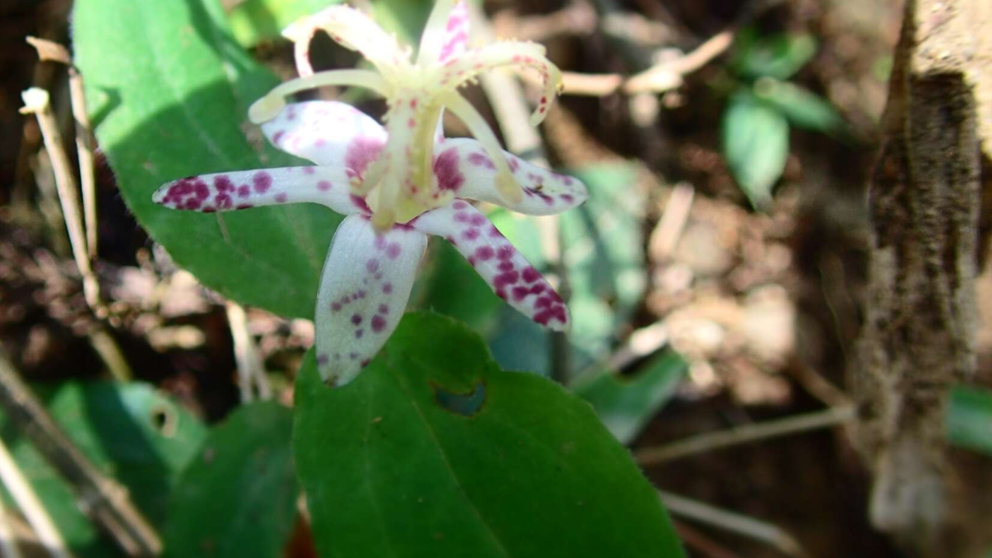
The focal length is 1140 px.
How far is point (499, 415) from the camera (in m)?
0.122
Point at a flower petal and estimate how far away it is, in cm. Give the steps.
Position in the image: (258, 190)
Endpoints: (152, 197), (346, 185)
Size in the image = sqrt((346 - 152)**2 + (197 - 185)**2) = 194 px
True size ~ 2.1 cm
Distance from the camera = focal length * true size / size in the image = 1140 * 2.1 / 194 = 12.3 cm
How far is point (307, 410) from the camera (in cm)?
12.0
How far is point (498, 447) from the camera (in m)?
0.122
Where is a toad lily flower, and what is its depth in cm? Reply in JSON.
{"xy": [397, 178], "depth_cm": 11.6}
